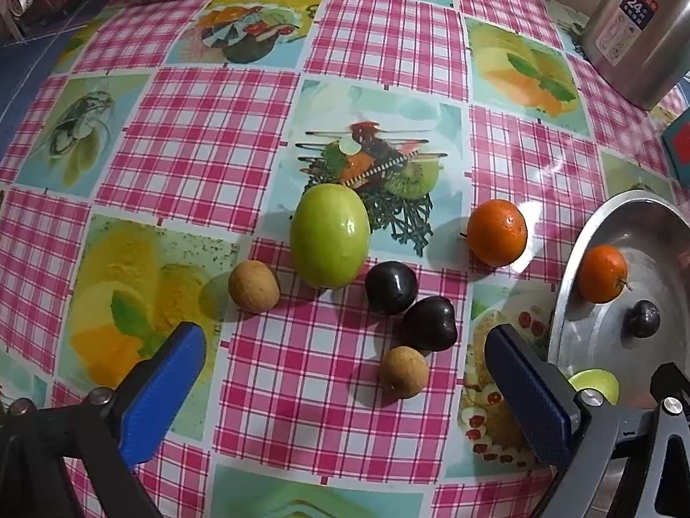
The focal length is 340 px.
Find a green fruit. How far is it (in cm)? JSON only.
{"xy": [329, 224], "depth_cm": 15.0}
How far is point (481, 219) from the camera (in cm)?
16.4
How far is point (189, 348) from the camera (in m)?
0.095
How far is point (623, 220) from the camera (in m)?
0.176
